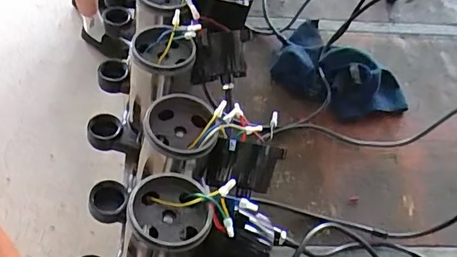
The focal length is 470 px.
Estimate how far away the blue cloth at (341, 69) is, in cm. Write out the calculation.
Opposite edges: (291, 34), (406, 110)
Physical size ~ 25.6 cm
Size in pixels = sqrt((406 - 291)**2 + (110 - 34)**2) = 138 px
Distance = focal length * physical size / size in pixels = 470 * 25.6 / 138 = 87.2 cm
